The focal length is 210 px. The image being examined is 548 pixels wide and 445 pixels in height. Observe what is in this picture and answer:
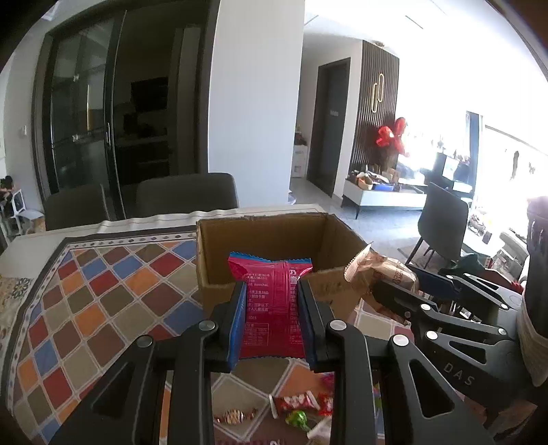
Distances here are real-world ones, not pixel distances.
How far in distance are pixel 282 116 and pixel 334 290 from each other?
4.411 ft

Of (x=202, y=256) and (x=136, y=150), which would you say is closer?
(x=202, y=256)

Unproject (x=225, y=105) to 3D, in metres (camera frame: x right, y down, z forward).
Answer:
(-0.287, -0.806, 1.138)

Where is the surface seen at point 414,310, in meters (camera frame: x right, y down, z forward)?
(0.091, 0.049, 0.105)

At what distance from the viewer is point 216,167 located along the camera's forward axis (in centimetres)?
134.1

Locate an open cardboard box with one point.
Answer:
(319, 291)

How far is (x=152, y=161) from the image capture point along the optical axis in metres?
2.75

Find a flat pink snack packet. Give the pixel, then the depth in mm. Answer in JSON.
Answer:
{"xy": [271, 305], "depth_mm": 118}

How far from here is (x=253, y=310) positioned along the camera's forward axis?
0.12 meters

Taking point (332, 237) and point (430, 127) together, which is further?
point (430, 127)

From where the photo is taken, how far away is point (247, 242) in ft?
1.16

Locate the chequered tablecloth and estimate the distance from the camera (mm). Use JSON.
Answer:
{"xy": [103, 308], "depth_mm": 299}

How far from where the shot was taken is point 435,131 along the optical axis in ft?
7.82

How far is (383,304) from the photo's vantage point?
0.13 m

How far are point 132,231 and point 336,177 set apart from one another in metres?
2.79

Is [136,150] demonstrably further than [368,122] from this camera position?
Yes

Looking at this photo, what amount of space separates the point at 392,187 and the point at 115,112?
4.27 meters

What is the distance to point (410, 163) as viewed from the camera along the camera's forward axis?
259.1cm

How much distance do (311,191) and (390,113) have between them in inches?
66.43

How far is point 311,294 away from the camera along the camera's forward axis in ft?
0.35
